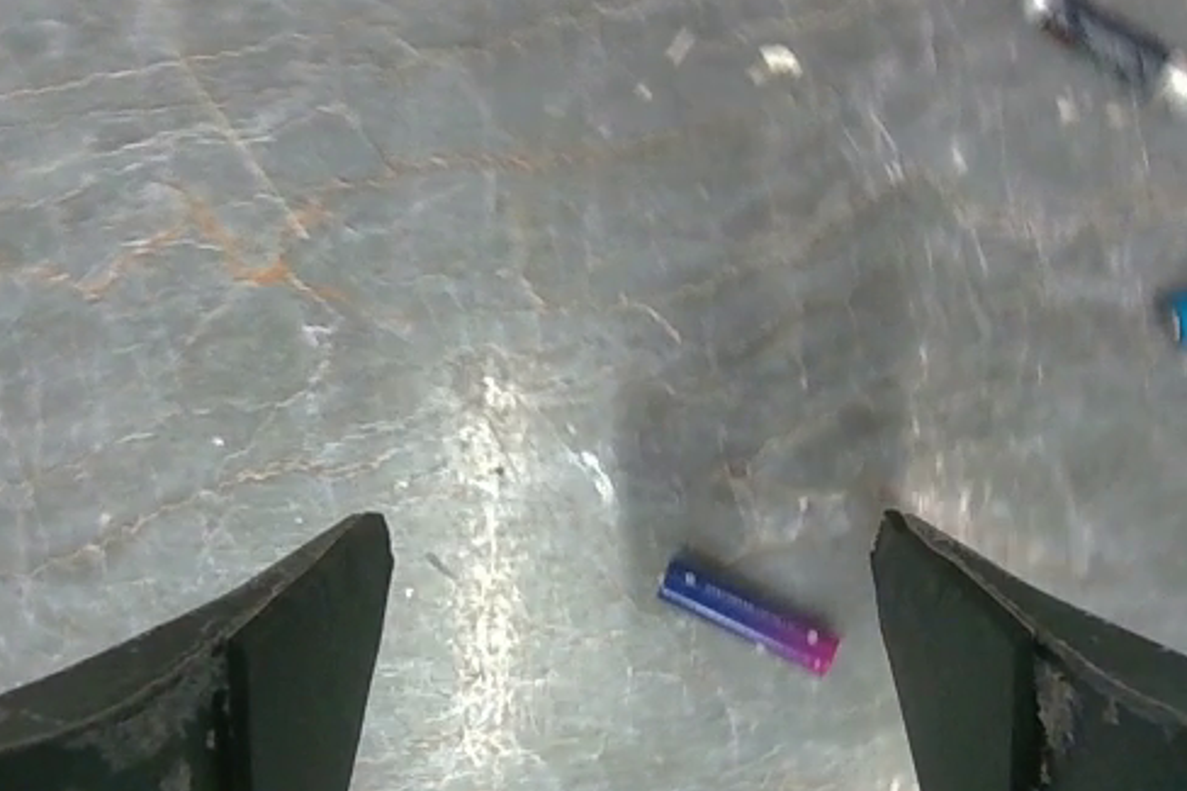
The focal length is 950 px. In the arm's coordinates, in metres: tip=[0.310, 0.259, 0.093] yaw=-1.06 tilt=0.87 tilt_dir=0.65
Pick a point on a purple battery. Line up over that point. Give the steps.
Purple battery: at (687, 587)
Spot straight below the gripper: (682, 492)
Error right in the image ≈ 0.002 m
Error up in the image ≈ -0.022 m
Image right, in the arm's axes = (cos(yaw), sin(yaw)) = (cos(-1.06), sin(-1.06)) = (0.489, -0.872)
Image up, in the arm's axes = (-sin(yaw), cos(yaw)) = (0.872, 0.489)
Move = error right * image right + error up * image up = 0.002 * (0.489, -0.872) + (-0.022) * (0.872, 0.489) = (-0.018, -0.013) m
Goal = tip + move = (0.310, 0.259) + (-0.018, -0.013) = (0.292, 0.246) m
Distance to move = sqrt((-0.018)^2 + (-0.013)^2) = 0.022 m
Lined up to begin with (within 0.02 m)? 0.022 >= 0.02, so no
